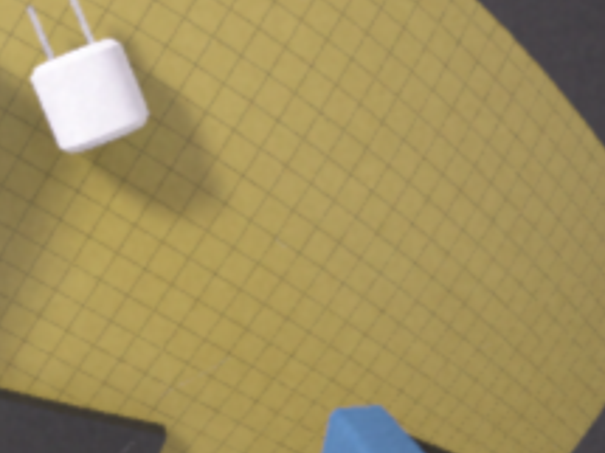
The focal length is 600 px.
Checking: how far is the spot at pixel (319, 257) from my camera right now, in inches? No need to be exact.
Depth: 9 inches.
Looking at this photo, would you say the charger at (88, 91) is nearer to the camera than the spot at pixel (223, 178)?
Yes
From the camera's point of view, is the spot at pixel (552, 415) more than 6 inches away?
Yes
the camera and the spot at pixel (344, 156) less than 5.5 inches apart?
No
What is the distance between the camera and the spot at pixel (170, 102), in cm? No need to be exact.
Somewhere near 19 centimeters.
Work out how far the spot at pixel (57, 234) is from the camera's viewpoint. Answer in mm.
Depth: 184 millimeters.
